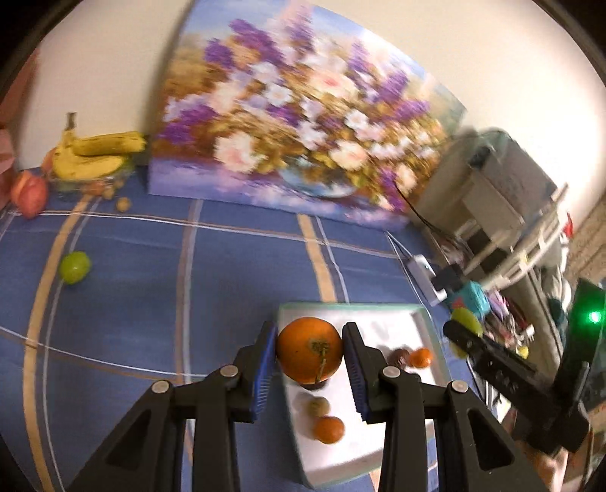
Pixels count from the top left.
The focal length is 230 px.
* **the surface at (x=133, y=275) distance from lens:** 245 mm
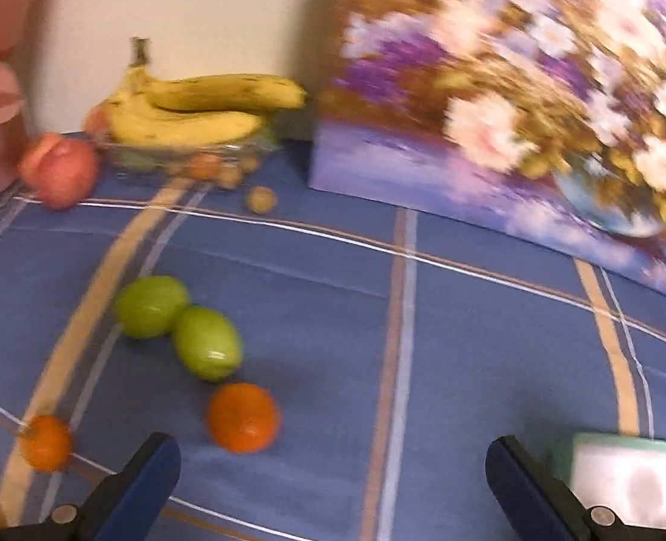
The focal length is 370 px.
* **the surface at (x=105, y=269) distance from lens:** 265 mm
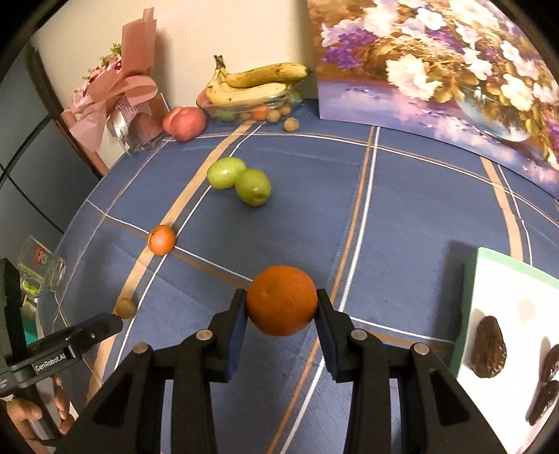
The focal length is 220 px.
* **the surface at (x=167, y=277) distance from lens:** 216 mm
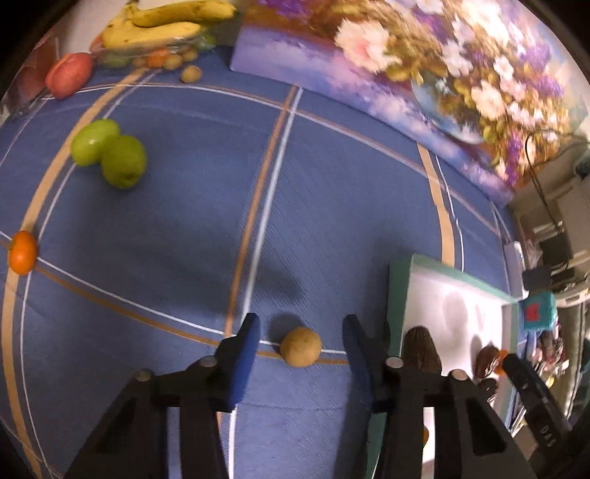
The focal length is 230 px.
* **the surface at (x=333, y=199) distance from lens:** 191 mm
